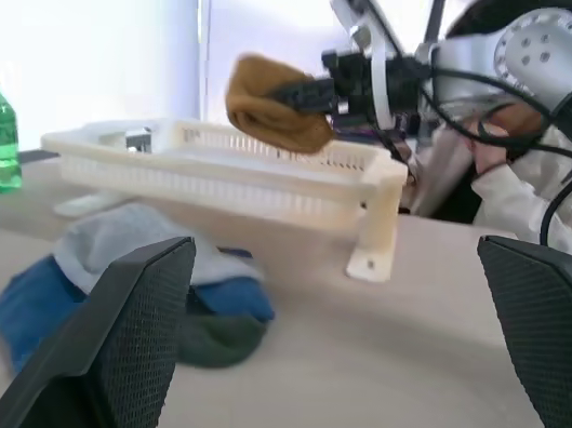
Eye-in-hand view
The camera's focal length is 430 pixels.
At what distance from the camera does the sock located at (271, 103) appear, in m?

It's about 0.354 m away.

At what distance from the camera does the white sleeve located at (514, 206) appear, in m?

It's about 0.752 m away.

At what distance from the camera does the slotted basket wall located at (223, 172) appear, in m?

It's about 0.381 m away.

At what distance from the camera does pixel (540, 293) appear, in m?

It's about 0.076 m away.

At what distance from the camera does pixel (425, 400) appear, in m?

It's about 0.262 m away.

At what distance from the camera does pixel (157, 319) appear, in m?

It's about 0.078 m away.

